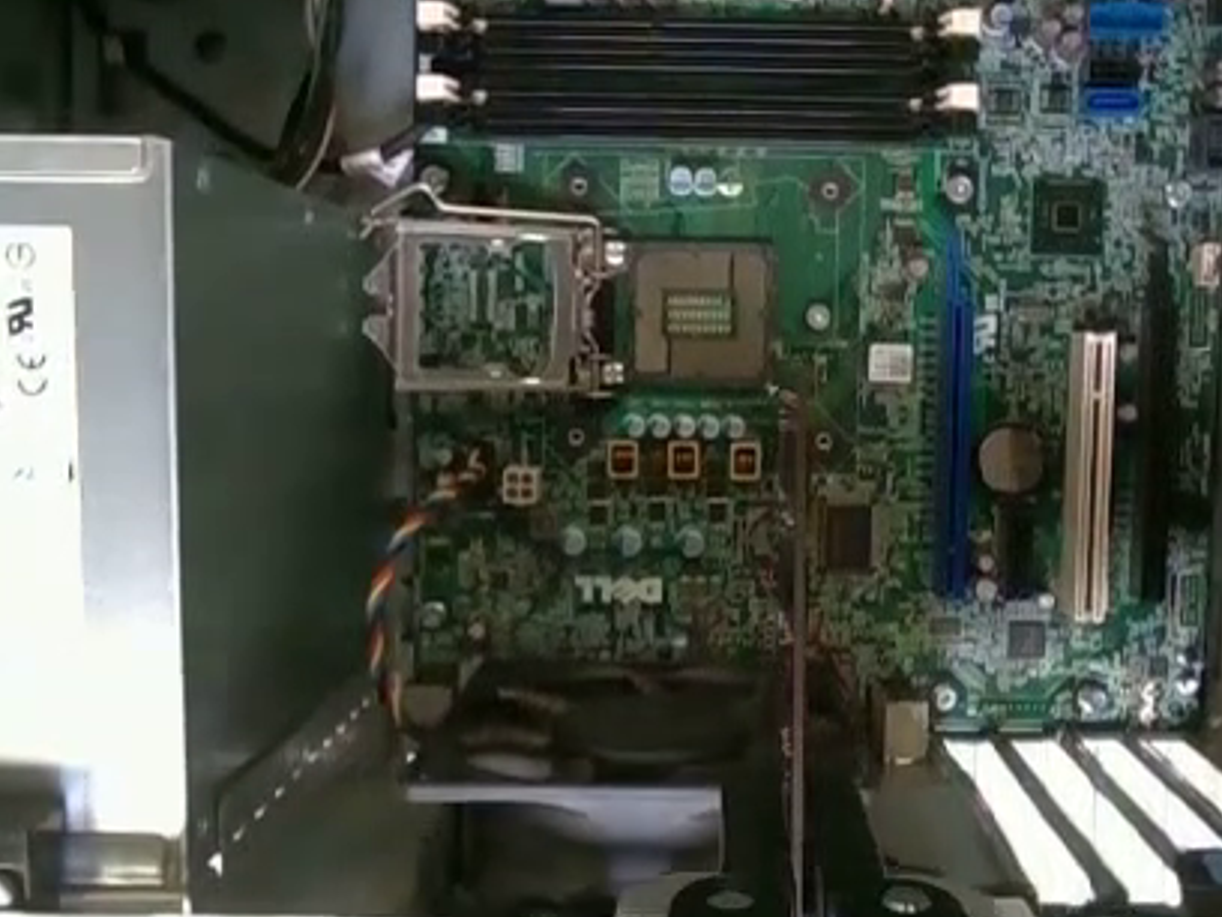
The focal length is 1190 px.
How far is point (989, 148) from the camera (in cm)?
35.3
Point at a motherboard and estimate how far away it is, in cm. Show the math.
Location: (804, 271)
Edges: (386, 311), (1216, 328)
Size in pixels = √((1216 − 386)² + (328 − 311)²) = 830 px
Real size ≈ 24.5 cm
Distance from the camera = focal length × real size ÷ size in pixels = 1190 × 24.5 ÷ 830 = 35.1 cm
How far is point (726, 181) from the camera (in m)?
0.354
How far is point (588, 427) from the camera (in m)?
0.358
